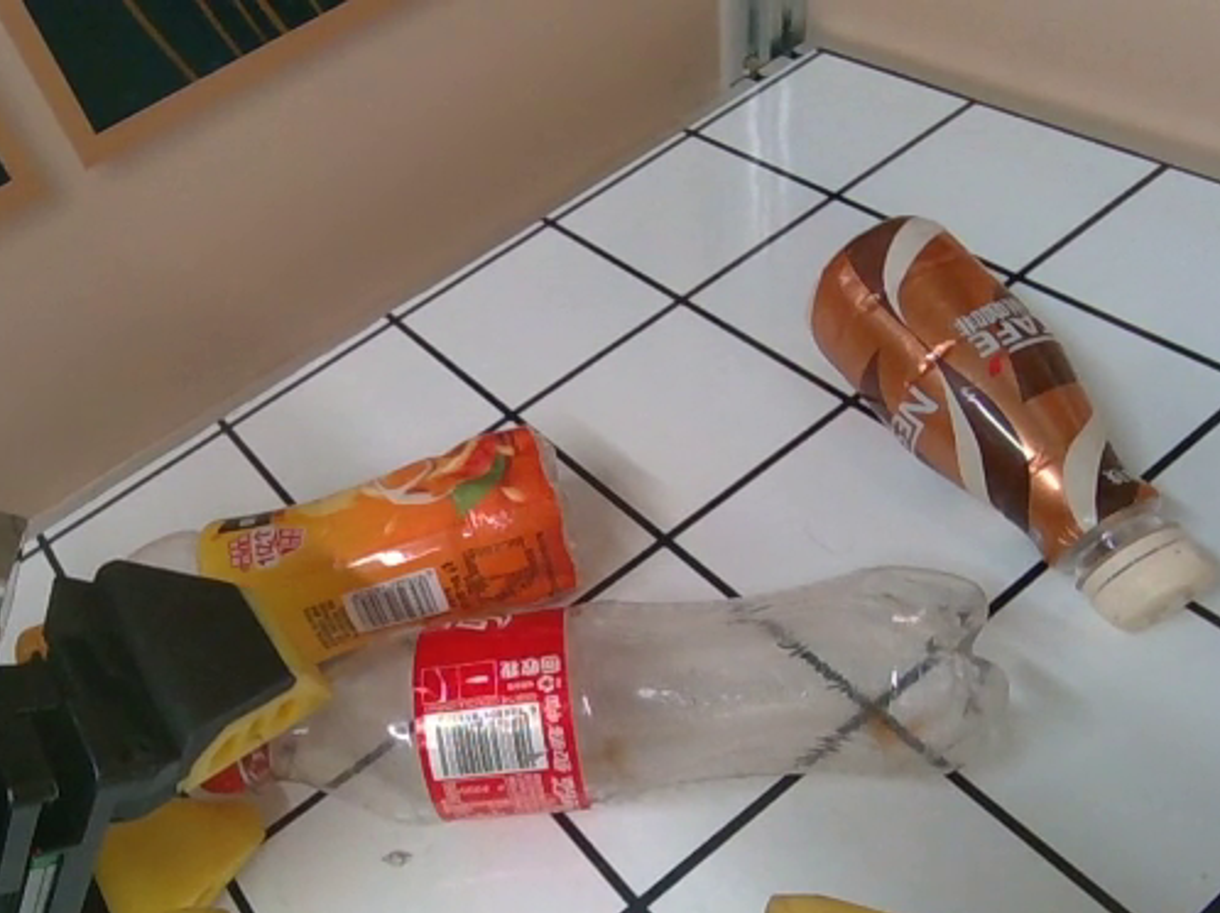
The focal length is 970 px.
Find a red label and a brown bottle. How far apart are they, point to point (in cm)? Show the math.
Red label: at (493, 703), depth ~ 27.3 cm
Brown bottle: at (929, 336), depth ~ 33.0 cm
Offset across the image ~ 19.2 cm
Depth offset = 33.0 - 27.3 = 5.7 cm
Total distance = sqrt(offset across the image**2 + depth offset**2) = sqrt(19.2**2 + 5.7**2) = 20.0 cm
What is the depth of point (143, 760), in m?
0.21
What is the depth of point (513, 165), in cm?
55.7
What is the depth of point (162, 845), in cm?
29.5
